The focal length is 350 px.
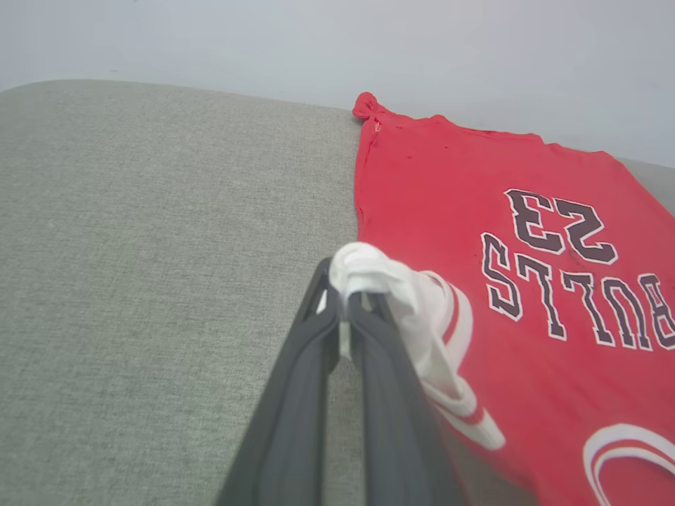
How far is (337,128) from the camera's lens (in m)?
0.38

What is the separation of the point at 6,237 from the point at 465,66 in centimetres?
60.7

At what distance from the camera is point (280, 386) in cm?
6.4

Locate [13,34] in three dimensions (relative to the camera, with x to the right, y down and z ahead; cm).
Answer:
(-51.5, -34.7, 53.5)

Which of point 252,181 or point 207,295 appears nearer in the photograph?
point 207,295

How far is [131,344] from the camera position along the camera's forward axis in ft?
0.61

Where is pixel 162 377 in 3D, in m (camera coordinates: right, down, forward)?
(-0.087, 0.062, 0.177)

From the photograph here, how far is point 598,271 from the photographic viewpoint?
0.851 feet

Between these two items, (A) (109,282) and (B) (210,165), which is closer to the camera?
(A) (109,282)

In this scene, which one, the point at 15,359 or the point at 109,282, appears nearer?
the point at 15,359

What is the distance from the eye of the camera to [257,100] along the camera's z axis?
0.42 metres

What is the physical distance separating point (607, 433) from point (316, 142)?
31.9 centimetres

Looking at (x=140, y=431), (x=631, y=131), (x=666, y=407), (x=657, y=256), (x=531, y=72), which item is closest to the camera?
(x=140, y=431)

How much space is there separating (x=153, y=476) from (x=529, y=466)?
175 mm

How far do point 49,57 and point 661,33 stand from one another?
39.32 inches

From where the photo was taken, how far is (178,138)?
0.32 metres

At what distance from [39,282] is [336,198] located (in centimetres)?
19.8

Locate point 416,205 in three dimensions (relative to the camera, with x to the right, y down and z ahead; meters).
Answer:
(0.067, -0.040, 0.286)

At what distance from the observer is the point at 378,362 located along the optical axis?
68 mm

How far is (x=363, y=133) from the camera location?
1.189 feet

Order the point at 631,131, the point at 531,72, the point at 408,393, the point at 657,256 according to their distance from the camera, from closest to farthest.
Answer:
the point at 408,393 → the point at 657,256 → the point at 531,72 → the point at 631,131

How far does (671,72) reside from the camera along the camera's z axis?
526 millimetres

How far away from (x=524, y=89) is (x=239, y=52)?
48.3 centimetres
